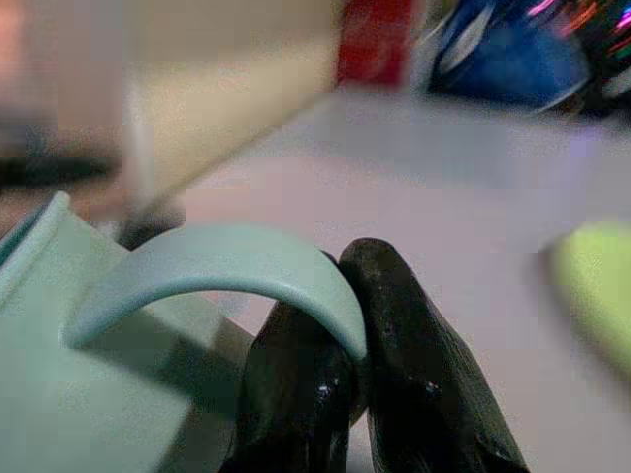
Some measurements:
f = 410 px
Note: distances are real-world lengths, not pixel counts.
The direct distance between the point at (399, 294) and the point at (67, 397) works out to 0.055 metres.
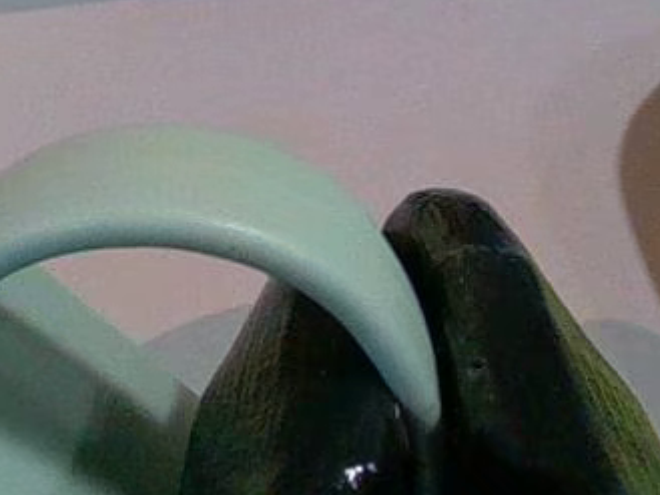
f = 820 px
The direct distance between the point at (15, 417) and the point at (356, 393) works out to 0.032 metres.
